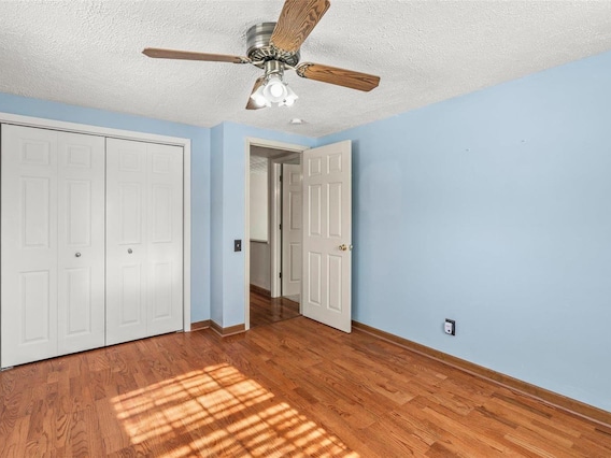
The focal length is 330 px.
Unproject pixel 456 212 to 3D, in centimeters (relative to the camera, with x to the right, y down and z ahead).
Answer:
(126, -14, 272)

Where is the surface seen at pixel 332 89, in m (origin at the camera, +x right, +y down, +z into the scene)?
(0.21, -1.09, 2.54)

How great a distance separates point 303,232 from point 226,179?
1.16m

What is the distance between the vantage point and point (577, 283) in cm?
209

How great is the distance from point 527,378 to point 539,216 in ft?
3.79

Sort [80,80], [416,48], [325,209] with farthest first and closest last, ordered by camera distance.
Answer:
[325,209], [80,80], [416,48]

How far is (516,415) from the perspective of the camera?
6.72 feet

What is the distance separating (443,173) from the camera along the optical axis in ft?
9.21

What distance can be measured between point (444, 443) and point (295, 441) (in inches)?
32.8

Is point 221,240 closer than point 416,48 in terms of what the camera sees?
No

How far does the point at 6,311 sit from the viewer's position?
2.66m

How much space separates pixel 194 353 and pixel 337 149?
2478 mm

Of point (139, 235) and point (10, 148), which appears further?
point (139, 235)

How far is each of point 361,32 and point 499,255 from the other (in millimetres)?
1850

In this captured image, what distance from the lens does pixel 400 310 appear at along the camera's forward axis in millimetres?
3159

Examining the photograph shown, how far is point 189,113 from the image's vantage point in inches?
122

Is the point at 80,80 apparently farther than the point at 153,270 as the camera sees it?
No

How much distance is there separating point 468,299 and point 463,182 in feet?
3.15

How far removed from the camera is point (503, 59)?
6.77 ft

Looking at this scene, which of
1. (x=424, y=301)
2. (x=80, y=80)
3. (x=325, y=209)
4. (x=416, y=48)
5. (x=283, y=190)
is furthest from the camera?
(x=283, y=190)

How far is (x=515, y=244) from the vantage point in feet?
7.76

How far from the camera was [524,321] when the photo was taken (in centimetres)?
233

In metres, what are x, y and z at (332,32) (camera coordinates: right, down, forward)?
(0.15, -1.05, 1.75)
